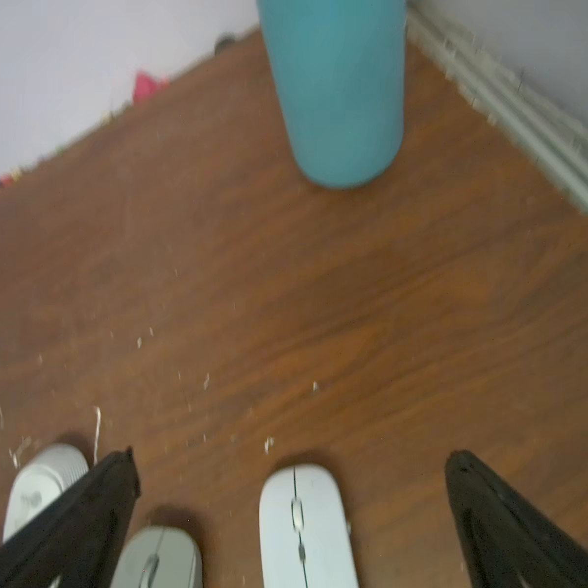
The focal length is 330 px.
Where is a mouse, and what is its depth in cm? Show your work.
Pixel: (306, 556)
Opposite edges: (259, 532), (347, 524)
Size in the image = sqrt((347 - 259)**2 + (532 - 524)**2) = 88 px
Physical size ~ 5.7 cm
Depth = focal length * physical size / size in the image = 330 * 5.7 / 88 = 21.4 cm
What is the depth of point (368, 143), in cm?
25.8
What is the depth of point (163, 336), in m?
0.302
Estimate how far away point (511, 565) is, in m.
0.071
